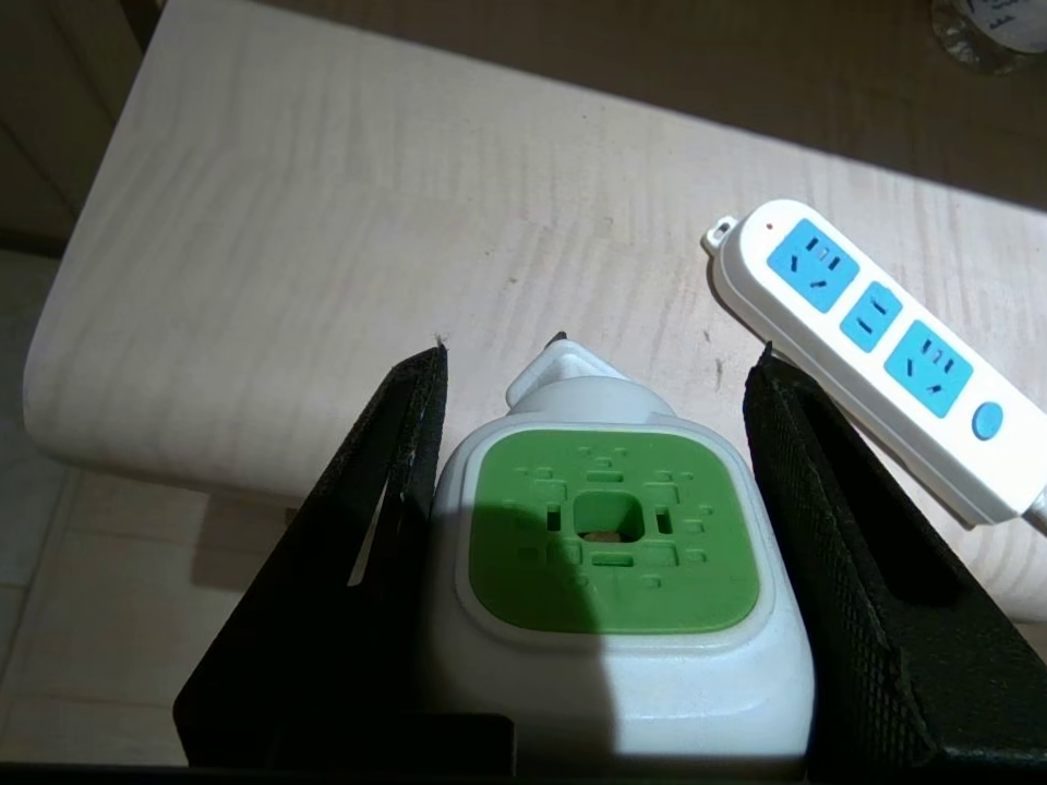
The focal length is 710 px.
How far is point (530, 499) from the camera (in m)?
0.087
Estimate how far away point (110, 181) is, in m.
0.281
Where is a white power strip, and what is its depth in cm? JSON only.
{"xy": [975, 439], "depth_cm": 28.9}
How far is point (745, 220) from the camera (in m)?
0.305
